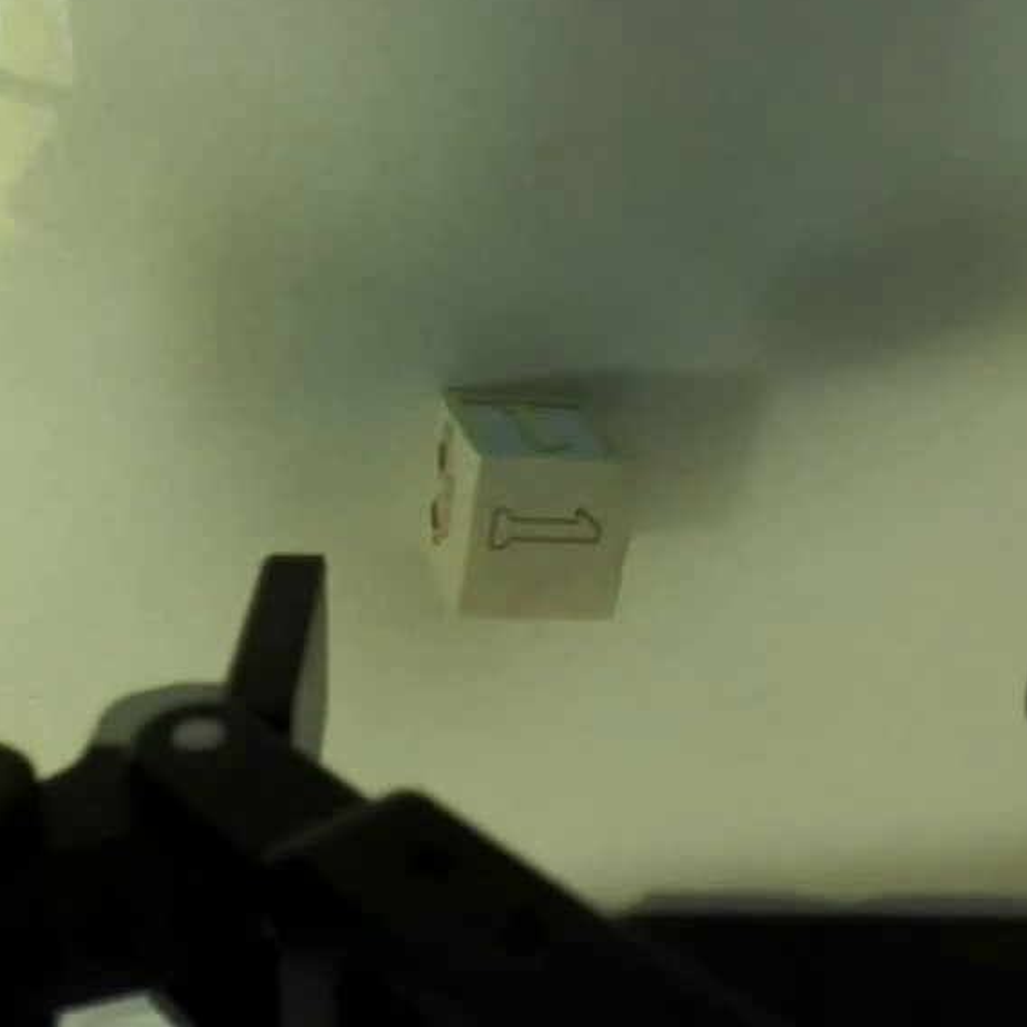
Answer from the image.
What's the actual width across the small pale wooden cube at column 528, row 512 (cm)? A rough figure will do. 3 cm
